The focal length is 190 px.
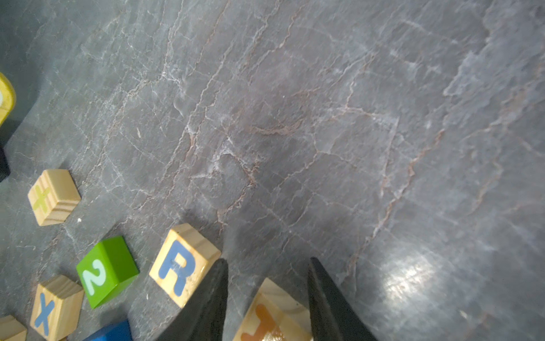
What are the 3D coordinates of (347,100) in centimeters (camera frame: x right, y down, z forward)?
(4.1, -3.1, 9.9)

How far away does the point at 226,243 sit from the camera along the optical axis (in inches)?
4.46

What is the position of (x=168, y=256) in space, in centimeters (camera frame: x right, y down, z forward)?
(-5.6, 4.8, 10.8)

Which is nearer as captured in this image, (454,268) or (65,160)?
(454,268)

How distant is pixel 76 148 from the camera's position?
0.525 ft

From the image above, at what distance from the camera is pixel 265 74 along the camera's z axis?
0.113m

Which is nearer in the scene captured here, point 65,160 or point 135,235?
point 135,235

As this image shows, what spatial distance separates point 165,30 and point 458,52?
0.176 metres

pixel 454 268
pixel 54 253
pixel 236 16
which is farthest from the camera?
pixel 54 253

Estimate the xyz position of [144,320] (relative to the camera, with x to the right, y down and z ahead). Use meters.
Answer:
(-0.082, 0.097, 0.127)

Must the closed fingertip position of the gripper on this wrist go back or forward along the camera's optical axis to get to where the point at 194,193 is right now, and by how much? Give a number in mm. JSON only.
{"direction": "forward", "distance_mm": 27}

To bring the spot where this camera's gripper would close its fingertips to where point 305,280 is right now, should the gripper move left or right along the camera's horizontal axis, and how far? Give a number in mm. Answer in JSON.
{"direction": "right", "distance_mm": 19}

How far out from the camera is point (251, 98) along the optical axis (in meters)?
0.115

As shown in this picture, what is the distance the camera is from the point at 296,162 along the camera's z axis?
0.104 metres

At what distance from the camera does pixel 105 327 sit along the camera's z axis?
134 millimetres

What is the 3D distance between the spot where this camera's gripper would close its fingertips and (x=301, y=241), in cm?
2.2

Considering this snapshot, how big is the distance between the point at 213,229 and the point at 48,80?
0.215 metres

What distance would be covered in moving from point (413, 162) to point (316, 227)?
0.054 metres

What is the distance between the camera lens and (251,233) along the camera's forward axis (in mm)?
109

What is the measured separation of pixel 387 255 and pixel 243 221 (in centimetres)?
7.4

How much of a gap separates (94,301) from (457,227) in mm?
205

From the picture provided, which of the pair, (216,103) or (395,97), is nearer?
(395,97)

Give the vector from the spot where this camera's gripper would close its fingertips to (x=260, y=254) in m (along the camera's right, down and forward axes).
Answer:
(-0.005, -0.004, 0.012)

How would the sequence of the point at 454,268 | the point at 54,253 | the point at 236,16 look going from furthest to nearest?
the point at 54,253, the point at 236,16, the point at 454,268

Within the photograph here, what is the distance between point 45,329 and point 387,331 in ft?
0.724

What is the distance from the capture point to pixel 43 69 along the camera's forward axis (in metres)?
0.182

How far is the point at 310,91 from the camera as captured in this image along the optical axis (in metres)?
0.105
